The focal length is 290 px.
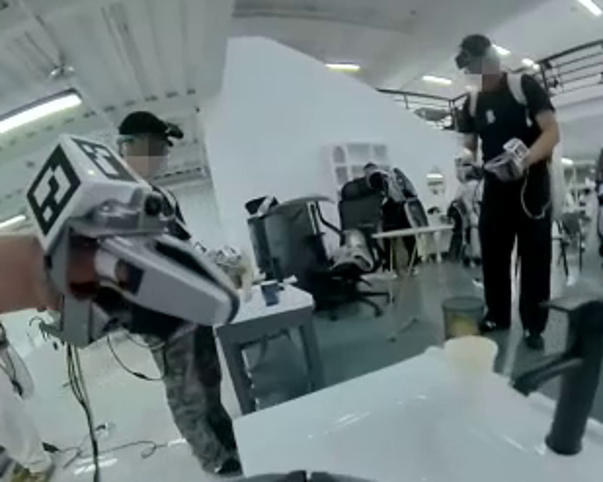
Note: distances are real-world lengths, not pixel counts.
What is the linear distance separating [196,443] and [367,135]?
14.207 ft

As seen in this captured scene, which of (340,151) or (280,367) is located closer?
(280,367)

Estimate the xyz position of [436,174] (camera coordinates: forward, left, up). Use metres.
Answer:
(4.979, -2.295, 1.225)

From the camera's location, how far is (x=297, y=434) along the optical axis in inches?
13.98

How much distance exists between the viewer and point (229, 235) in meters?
3.127

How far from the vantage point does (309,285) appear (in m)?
2.727

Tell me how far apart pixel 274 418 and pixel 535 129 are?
5.513 ft

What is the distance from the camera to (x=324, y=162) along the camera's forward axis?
393.6 cm

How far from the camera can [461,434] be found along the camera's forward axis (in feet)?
0.958

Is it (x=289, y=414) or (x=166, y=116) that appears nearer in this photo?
(x=289, y=414)

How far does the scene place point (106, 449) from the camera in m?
1.344

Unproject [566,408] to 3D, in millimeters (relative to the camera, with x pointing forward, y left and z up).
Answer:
(208, -282, -156)

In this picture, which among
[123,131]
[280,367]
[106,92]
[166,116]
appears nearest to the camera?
[123,131]

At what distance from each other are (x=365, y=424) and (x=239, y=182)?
3153 mm

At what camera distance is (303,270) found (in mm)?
2735

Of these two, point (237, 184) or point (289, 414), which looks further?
point (237, 184)

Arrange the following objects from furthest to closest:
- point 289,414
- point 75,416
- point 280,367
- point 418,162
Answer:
1. point 418,162
2. point 75,416
3. point 280,367
4. point 289,414

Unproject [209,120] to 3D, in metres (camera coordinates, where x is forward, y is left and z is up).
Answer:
(3.177, 0.971, 1.329)

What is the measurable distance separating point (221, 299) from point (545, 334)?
81.70 inches

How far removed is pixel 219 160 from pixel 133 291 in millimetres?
3211

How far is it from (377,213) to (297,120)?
6.354ft

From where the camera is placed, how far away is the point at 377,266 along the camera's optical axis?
231.4 centimetres

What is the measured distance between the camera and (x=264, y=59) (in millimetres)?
3661
